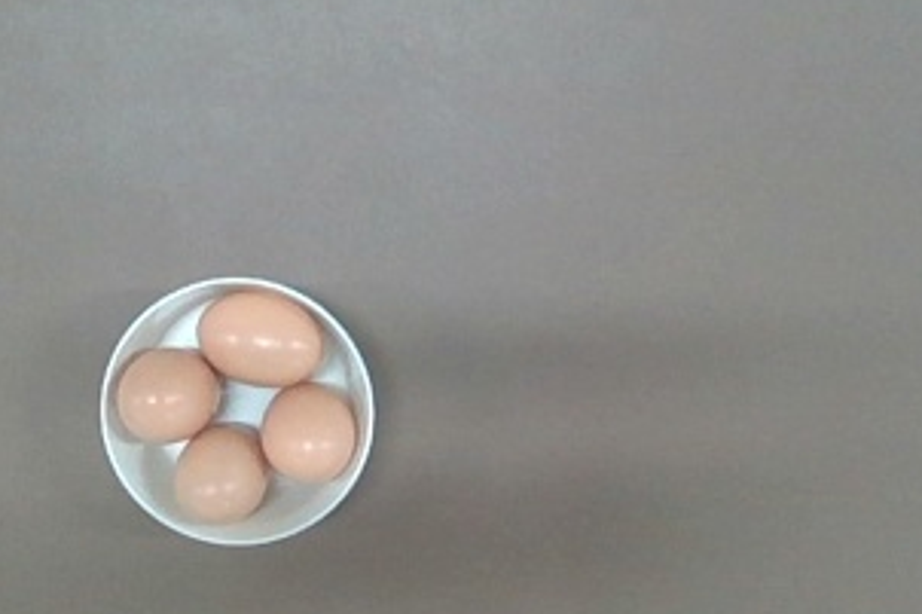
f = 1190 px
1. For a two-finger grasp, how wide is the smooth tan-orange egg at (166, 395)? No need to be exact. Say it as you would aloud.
four centimetres
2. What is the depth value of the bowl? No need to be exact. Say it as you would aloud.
fifty-four centimetres
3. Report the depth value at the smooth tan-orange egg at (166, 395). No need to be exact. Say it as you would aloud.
fifty-one centimetres
